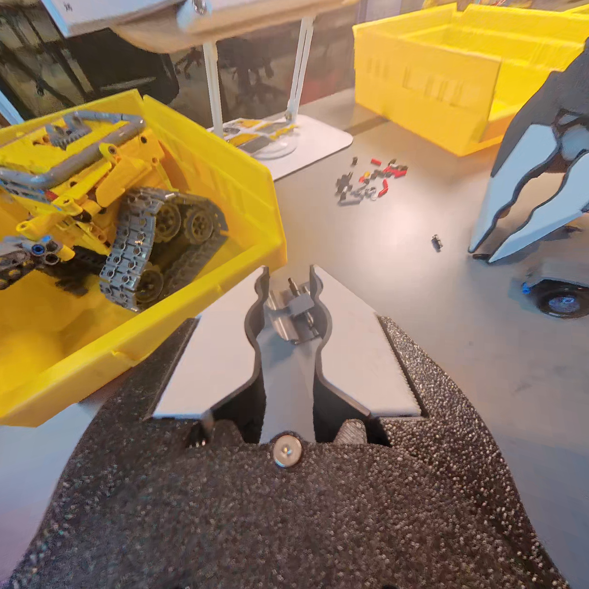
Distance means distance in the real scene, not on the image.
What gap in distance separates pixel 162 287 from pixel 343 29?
240.3cm

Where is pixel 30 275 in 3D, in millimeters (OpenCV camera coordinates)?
(-256, -19, 239)

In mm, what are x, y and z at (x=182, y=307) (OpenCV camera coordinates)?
(-78, 9, 172)

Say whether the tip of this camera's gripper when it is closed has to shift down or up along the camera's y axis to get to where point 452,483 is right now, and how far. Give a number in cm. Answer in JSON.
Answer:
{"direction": "down", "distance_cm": 5.3}

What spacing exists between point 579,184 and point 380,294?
0.519 feet

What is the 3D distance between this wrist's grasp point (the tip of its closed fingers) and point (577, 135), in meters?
0.25

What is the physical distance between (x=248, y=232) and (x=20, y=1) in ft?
14.34

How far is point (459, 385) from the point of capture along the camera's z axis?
0.570ft

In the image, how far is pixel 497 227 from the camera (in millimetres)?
259

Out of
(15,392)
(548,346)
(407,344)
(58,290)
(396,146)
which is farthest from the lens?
(396,146)

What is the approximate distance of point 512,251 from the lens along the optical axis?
8.49 inches

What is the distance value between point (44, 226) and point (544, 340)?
349 mm

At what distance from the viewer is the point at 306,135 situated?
414 millimetres

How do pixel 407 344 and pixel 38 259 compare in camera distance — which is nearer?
pixel 407 344

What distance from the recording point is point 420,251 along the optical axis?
24.9 cm

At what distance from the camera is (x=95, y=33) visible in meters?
1.44

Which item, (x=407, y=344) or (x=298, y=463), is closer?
(x=298, y=463)

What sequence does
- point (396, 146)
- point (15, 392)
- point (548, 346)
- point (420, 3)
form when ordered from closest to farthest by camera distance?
point (15, 392) → point (548, 346) → point (396, 146) → point (420, 3)

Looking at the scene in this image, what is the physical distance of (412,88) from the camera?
1.179 feet

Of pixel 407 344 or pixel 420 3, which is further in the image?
pixel 420 3

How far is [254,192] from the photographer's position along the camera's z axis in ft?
0.63

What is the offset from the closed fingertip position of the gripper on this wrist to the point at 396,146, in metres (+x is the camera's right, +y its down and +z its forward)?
(0.155, -0.209, 0.221)

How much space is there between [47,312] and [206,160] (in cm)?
20.5

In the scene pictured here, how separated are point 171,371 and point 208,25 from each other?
1.011 ft

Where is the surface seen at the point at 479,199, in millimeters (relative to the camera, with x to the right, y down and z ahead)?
(215, -110, 286)

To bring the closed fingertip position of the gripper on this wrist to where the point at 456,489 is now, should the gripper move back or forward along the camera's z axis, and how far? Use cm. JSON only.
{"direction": "back", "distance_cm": 10.6}

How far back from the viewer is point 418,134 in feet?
1.27
